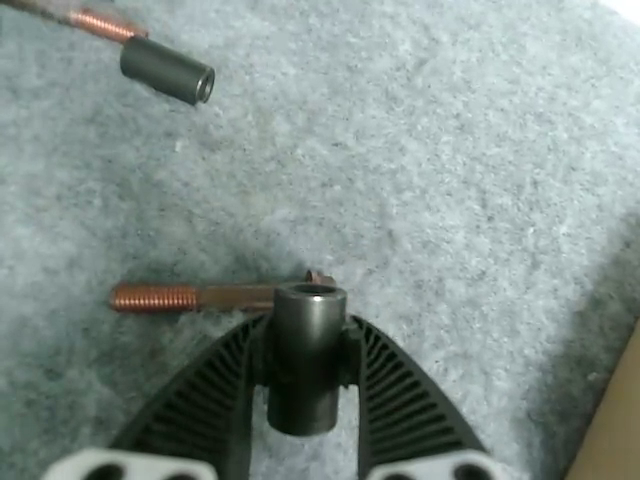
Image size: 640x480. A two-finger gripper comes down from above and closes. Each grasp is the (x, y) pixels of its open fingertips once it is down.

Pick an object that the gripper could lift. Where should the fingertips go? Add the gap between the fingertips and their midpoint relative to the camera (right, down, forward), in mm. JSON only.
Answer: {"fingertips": [[144, 107], [188, 50]], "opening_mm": 39, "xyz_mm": [-69, -69, 190]}

